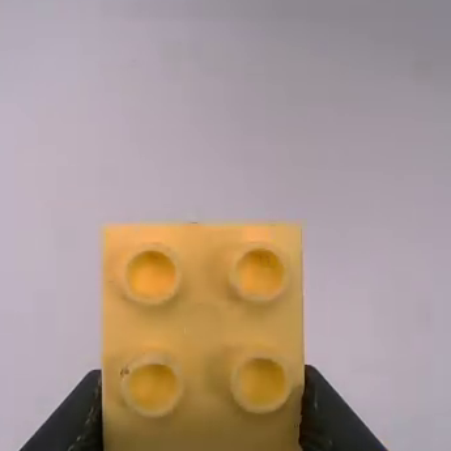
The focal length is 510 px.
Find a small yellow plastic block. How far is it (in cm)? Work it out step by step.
Location: (203, 300)
Endpoints: (103, 356), (302, 356)
Apparent size = 302 - 103 = 199 px
Physical size ~ 3.1 cm
Depth = focal length * physical size / apparent size = 510 * 3.1 / 199 = 7.9 cm
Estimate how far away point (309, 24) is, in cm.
37.4
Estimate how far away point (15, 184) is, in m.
0.352
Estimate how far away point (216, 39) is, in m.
0.376
